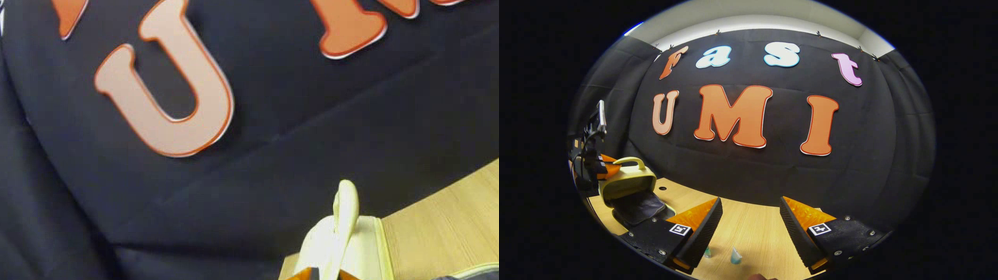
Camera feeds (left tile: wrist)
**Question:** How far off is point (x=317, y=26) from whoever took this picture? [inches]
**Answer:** ~19.2in

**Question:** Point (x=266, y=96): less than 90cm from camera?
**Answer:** yes

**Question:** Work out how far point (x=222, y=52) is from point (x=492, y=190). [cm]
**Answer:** ~61.9cm

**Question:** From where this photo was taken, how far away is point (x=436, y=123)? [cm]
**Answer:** ~51.6cm

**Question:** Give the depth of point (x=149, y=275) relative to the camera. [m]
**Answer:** ~0.777m

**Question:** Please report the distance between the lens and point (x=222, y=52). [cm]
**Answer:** ~53.9cm

